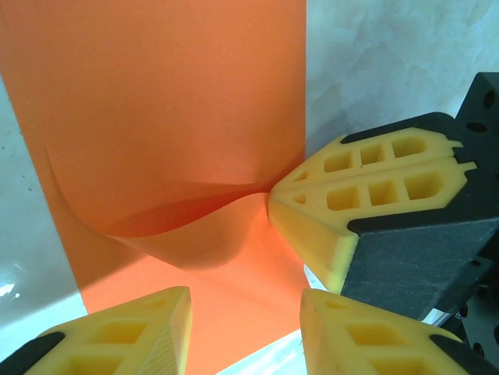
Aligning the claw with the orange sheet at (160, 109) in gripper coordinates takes 2.7 cm left and 5.3 cm up.
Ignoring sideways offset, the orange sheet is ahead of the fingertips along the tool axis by 2.7 cm.
